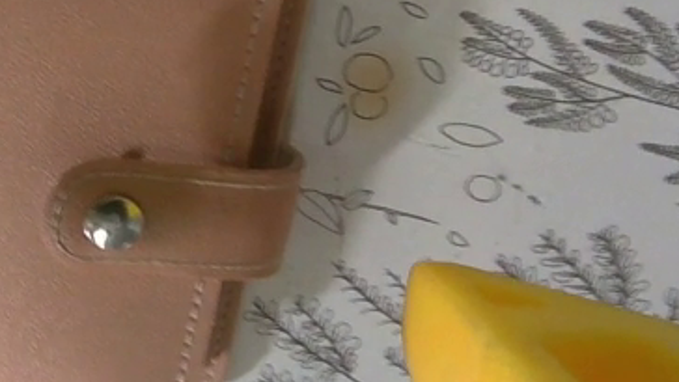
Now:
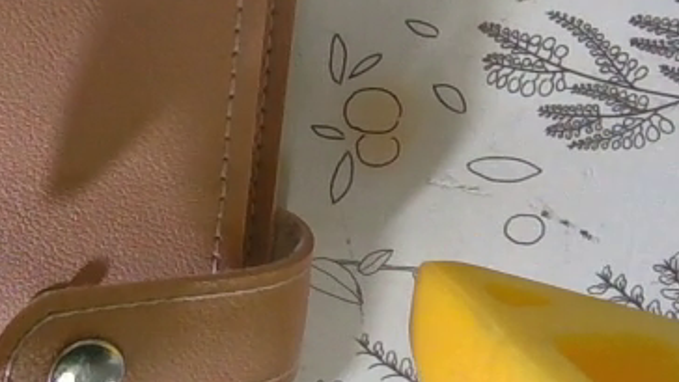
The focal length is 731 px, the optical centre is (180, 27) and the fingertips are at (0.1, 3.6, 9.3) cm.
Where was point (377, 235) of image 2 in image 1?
[361, 177]
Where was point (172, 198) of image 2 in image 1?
[197, 107]
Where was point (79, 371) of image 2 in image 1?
[109, 221]
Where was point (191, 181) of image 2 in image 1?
[213, 95]
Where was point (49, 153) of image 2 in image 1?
[109, 59]
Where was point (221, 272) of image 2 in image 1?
[226, 168]
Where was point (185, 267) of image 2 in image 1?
[200, 161]
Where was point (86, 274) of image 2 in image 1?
[124, 157]
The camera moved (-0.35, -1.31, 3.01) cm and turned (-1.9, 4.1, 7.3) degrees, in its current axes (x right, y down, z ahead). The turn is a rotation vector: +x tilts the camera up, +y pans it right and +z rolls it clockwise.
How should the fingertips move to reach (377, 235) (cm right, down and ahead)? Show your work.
Same point in image 1: (361, 177)
Lens distortion: small
With the camera's turn undone = (361, 177) rotated by (1.9, -4.1, -7.3) degrees = (321, 129)
Disparity in y = 129 - 235 = -106 px
Pixels from centre = 129 - 27 = 102 px
Depth = (focal length * move down - pixels from centre * move ahead) / disparity = (731 * (-1.31) - 102 * 3.01) / (-106) = (-957.61 - 307.02) / (-106) = -1264.63 / (-106) = 11.9 cm
Right of the camera = (x - centre x) * depth / focal length = (377 - 180) * 11.9 / 731 = 3.2 cm
Down from the camera = (y - centre y) * depth / focal length = (235 - 27) * 11.9 / 731 = 3.4 cm
Offset = (right, down, depth) - fingertips = (3.2, 3.4, 11.9) - (0.1, 3.6, 9.3) = (3.1, -0.2, 2.6) cm
Between the fingers? no
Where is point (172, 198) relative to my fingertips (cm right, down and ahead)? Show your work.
Same point in image 1: (197, 107)
Lens distortion: small
With the camera's turn undone = (197, 107) rotated by (1.9, -4.1, -7.3) degrees = (153, 83)
Disparity in y = 83 - 198 = -115 px
Pixels from centre = 83 - 27 = 56 px
Depth = (focal length * move down - pixels from centre * move ahead) / disparity = (731 * (-1.31) - 56 * 3.01) / (-115) = (-957.61 - 168.56) / (-115) = -1126.17 / (-115) = 9.8 cm
Right of the camera = (x - centre x) * depth / focal length = (172 - 180) * 9.8 / 731 = -0.1 cm
Down from the camera = (y - centre y) * depth / focal length = (198 - 27) * 9.8 / 731 = 2.3 cm
Offset = (right, down, depth) - fingertips = (-0.1, 2.3, 9.8) - (0.1, 3.6, 9.3) = (-0.2, -1.3, 0.5) cm
Between the fingers? maybe
